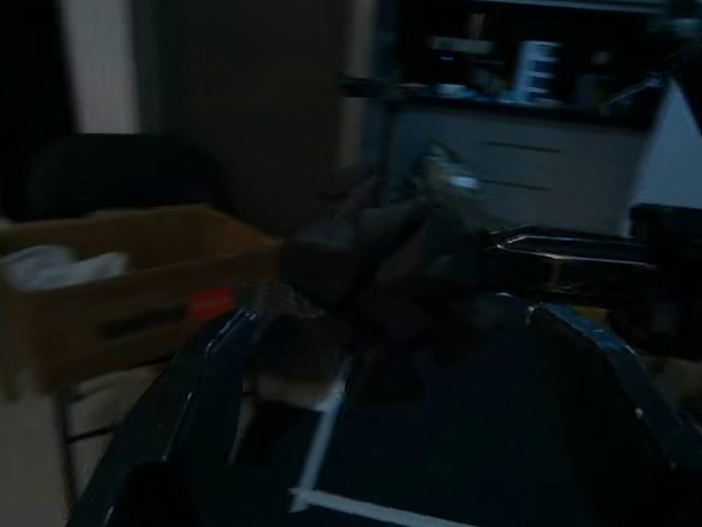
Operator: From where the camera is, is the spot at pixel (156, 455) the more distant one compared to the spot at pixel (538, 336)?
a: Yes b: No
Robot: b
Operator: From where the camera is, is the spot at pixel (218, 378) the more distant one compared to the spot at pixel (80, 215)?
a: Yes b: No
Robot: b
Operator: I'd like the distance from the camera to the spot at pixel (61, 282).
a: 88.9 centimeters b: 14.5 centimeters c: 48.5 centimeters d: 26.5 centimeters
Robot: a
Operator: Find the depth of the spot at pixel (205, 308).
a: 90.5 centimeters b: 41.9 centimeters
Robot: a
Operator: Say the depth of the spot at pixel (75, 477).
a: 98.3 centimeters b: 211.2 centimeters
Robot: a
